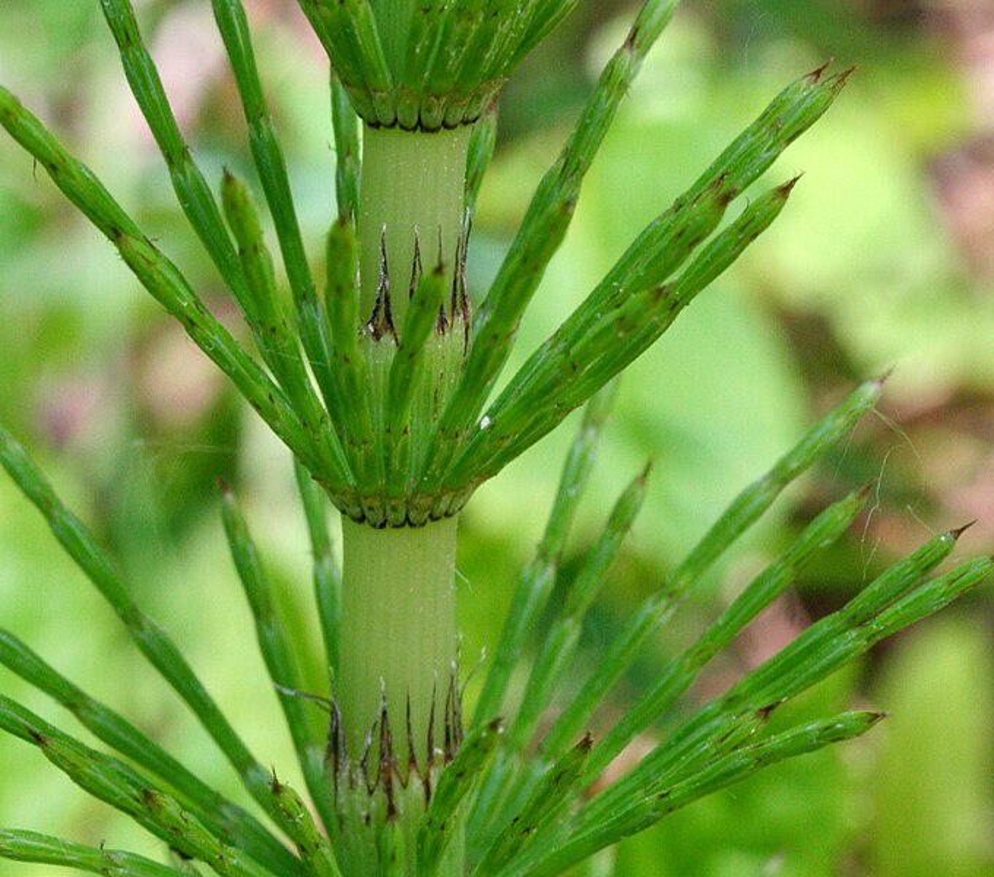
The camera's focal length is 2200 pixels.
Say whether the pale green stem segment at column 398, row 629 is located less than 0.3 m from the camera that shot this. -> Yes
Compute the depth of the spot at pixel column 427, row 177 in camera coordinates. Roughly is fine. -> Around 0.20 m
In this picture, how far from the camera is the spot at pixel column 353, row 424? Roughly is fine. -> Around 0.20 m
